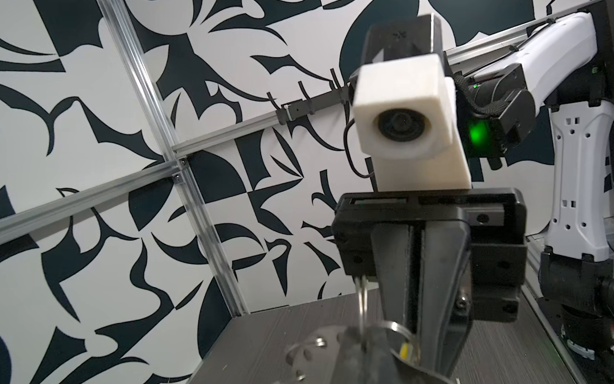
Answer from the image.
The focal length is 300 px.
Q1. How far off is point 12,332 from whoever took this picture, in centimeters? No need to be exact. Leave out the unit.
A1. 54

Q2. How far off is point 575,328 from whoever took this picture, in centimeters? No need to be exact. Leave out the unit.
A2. 37

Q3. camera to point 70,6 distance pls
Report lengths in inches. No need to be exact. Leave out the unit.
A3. 28

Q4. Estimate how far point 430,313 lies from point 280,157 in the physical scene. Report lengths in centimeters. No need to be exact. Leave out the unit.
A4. 69

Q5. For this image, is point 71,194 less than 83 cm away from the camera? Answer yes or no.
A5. yes

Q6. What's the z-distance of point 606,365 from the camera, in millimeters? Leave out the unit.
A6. 350

